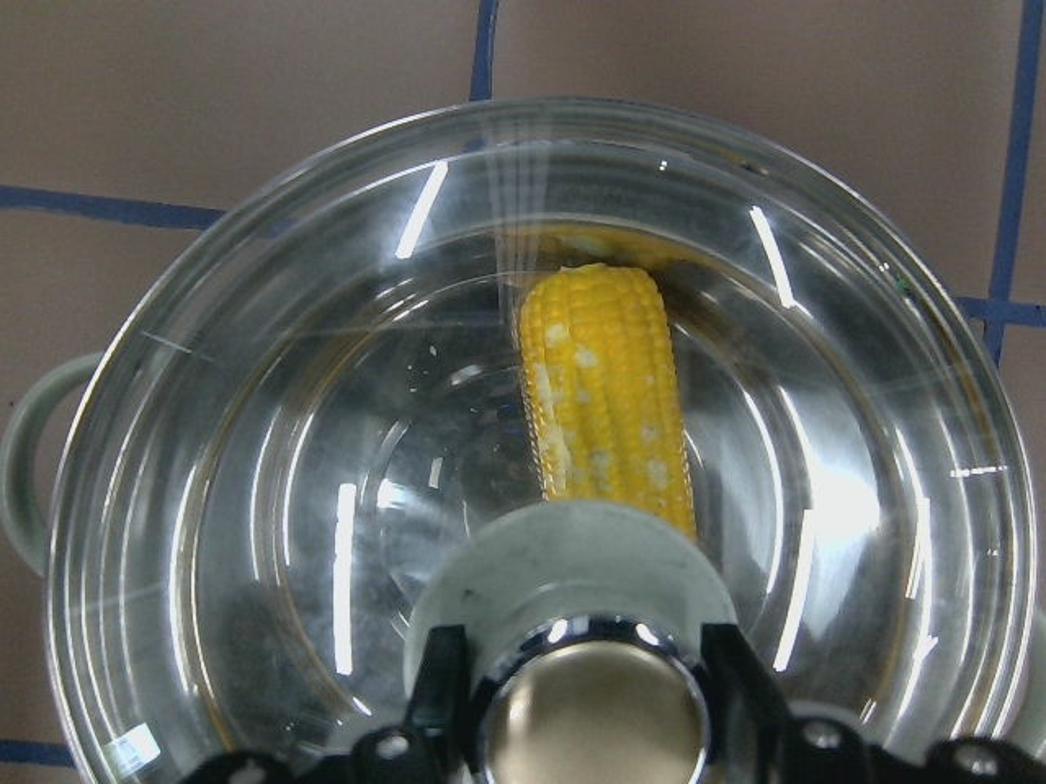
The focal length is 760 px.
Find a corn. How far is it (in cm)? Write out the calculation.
Location: (605, 394)
Edges: (530, 414), (678, 396)
Size in the image = sqrt((678 - 530)^2 + (414 - 396)^2) = 149 px
Actual size: about 4.8 cm
Distance from the camera = focal length * actual size / size in the image = 760 * 4.8 / 149 = 24.5 cm
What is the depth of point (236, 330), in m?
0.203
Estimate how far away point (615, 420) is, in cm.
23.5
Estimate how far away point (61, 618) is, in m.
0.186
